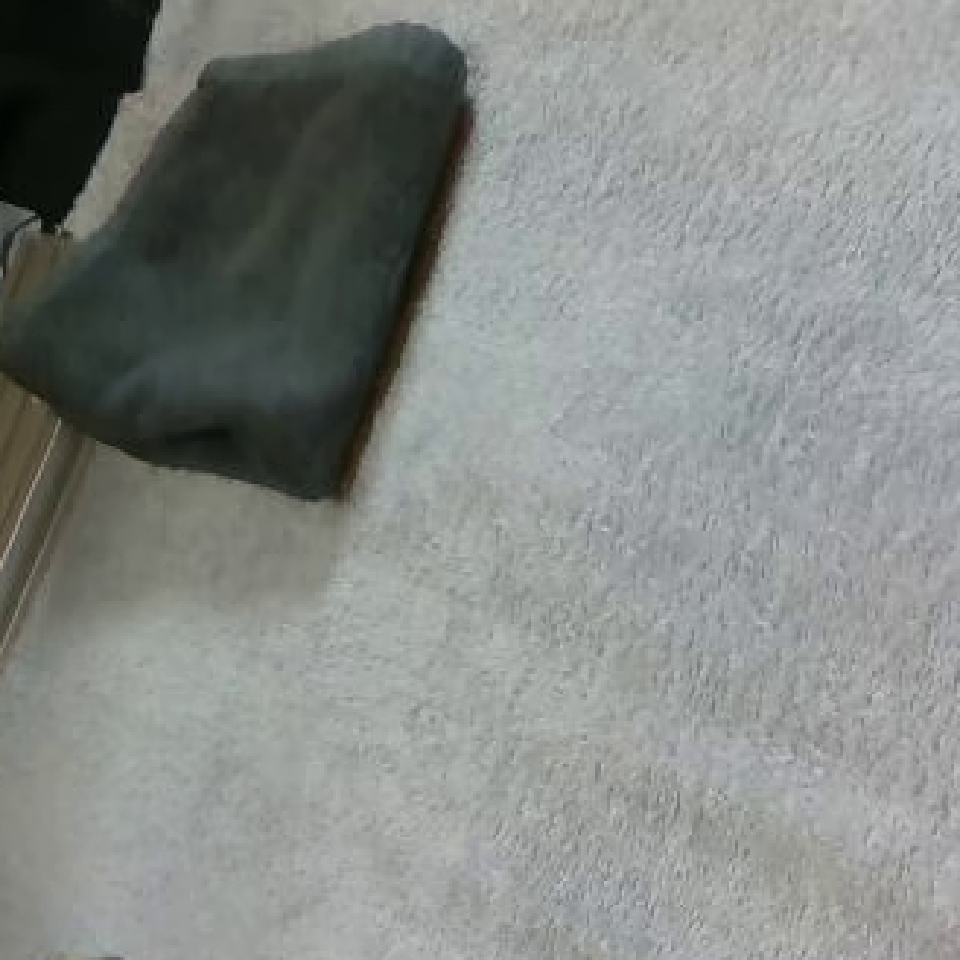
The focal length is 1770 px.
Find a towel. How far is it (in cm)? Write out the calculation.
Position in the image: (217, 328)
Edge pixels: (156, 462), (286, 53)
Span in pixels = √((286 − 156)² + (462 − 53)²) = 429 px
True span ≈ 14.7 cm
Depth = focal length × true span / span in pixels = 1770 × 14.7 / 429 = 60.7 cm
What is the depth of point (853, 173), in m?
0.471
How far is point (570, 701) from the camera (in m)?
0.479
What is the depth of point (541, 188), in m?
0.546
